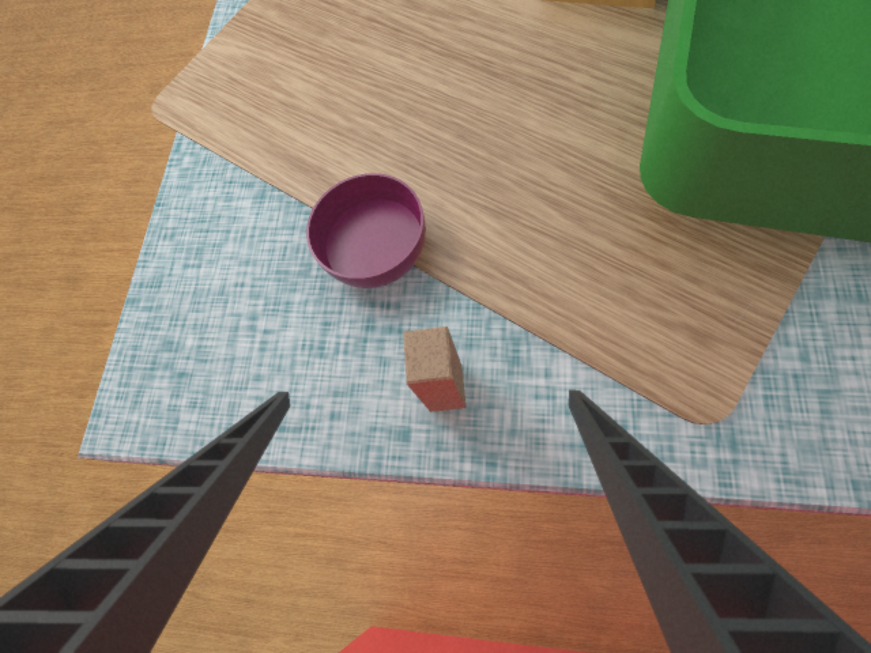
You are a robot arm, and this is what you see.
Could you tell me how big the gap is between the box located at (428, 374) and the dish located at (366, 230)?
4 cm
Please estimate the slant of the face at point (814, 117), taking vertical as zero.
90°
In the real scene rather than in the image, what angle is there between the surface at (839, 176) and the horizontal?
90°
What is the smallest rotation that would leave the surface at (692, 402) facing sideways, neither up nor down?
90°
